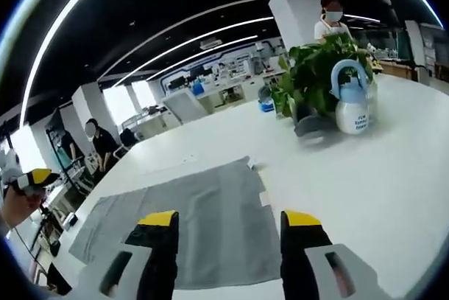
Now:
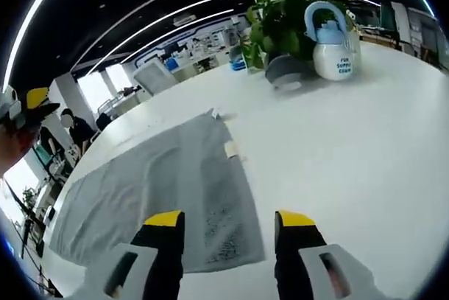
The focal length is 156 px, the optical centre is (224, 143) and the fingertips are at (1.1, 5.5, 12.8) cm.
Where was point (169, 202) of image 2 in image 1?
[215, 237]
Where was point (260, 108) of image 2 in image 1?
[288, 159]
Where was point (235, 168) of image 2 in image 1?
[269, 215]
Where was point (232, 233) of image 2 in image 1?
[265, 260]
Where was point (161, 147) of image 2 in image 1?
[202, 186]
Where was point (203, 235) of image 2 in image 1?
[243, 261]
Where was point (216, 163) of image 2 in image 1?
[253, 209]
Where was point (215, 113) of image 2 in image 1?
[251, 164]
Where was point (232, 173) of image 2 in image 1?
[266, 219]
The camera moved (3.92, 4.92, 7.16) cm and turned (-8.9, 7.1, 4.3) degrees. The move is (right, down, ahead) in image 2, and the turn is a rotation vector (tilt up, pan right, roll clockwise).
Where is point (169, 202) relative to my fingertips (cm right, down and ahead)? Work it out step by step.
Match in image 1: (215, 237)
Lens distortion: too large to triangulate
Depth ≈ 19.8 cm
Right of the camera ≈ -7.7 cm
Down from the camera ≈ 8.2 cm
Offset = (right, down, depth) - fingertips = (-7.7, 8.2, 19.8) - (1.1, 5.5, 12.8) = (-8.8, 2.7, 7.0) cm
Would closing now pinch that exact spot? no
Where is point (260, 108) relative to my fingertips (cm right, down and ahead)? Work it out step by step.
Match in image 1: (288, 159)
Lens distortion: too large to triangulate
Depth ≈ 31.0 cm
Right of the camera ≈ 7.5 cm
Down from the camera ≈ -7.2 cm
Offset = (right, down, depth) - fingertips = (7.5, -7.2, 31.0) - (1.1, 5.5, 12.8) = (6.4, -12.7, 18.2) cm
Would closing now pinch that exact spot? no
